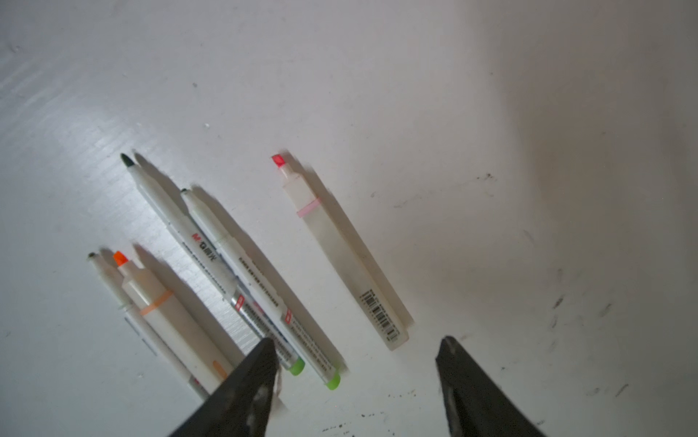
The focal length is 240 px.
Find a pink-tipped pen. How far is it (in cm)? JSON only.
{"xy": [340, 256], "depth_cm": 13.1}
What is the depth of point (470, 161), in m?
0.135
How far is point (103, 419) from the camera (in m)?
0.141
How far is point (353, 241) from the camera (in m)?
0.137
